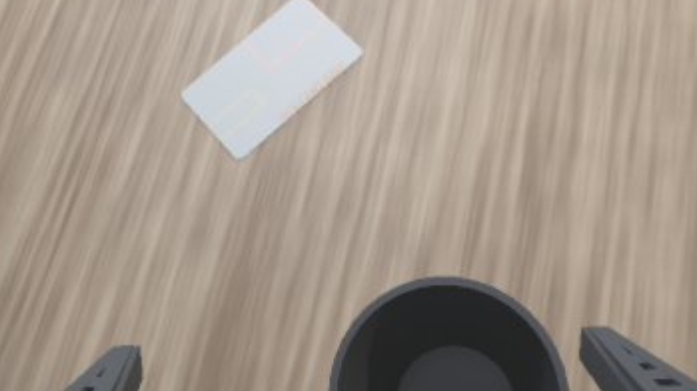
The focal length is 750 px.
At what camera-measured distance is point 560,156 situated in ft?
1.150

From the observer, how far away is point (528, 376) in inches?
11.29

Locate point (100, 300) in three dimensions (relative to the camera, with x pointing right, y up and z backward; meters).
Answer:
(-0.121, -0.051, -0.368)

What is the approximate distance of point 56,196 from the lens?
39.0cm

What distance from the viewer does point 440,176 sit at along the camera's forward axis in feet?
1.173

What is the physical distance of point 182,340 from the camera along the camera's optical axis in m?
0.354

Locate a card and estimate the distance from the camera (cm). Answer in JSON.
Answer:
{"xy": [270, 74], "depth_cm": 39.0}

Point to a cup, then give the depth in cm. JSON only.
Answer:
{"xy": [448, 384], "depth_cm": 32.4}

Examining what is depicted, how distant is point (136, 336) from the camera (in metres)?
0.359

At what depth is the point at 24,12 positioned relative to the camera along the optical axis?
433 millimetres

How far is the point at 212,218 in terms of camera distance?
37.1 centimetres
